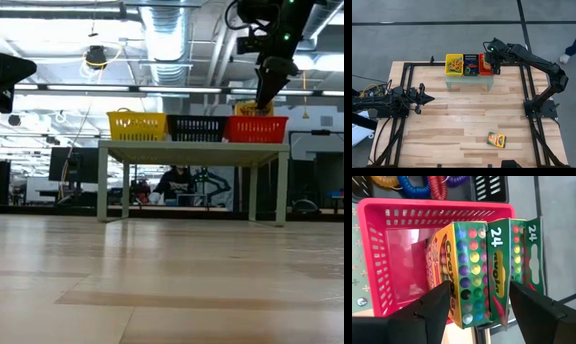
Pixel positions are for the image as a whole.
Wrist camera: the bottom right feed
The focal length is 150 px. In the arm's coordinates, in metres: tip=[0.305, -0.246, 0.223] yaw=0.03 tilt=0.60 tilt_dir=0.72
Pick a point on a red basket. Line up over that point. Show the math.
Red basket: at (377, 246)
Going straight down, the gripper lands at: (480, 286)
Error right in the picture ≈ -0.067 m
Error up in the picture ≈ 0.031 m
Picture right, in the arm's axes = (cos(yaw), sin(yaw)) = (cos(0.03), sin(0.03)) = (1.000, 0.030)
Picture up, in the arm's axes = (-sin(yaw), cos(yaw)) = (-0.030, 1.000)
Move = error right × picture right + error up × picture up = -0.067 × (1.000, 0.030) + 0.031 × (-0.030, 1.000) = (-0.068, 0.029) m
Target = tip + move = (0.305, -0.246) + (-0.068, 0.029) = (0.237, -0.217) m
Distance to move = √((-0.068)² + 0.029²) = 0.074 m
Lined up before the move (within 0.02 m)? 0.074 ≥ 0.02, so no
